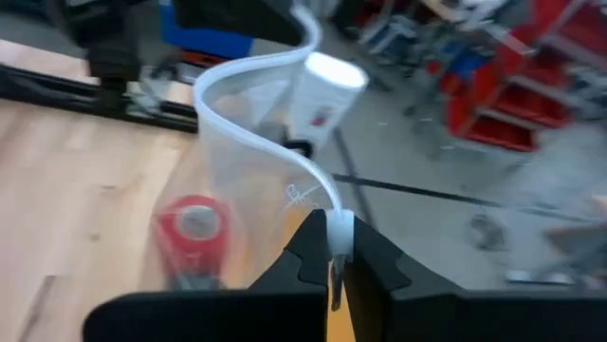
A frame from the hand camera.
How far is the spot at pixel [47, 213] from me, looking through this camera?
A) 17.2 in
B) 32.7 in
A)

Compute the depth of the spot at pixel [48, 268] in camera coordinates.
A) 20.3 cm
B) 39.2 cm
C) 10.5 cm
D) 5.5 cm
B)

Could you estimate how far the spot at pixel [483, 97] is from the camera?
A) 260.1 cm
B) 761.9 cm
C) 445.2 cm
A)

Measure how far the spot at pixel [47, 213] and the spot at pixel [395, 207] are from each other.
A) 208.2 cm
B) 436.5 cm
A)

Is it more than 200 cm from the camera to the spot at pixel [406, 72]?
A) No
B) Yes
B)

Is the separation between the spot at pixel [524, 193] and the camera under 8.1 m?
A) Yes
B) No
A)

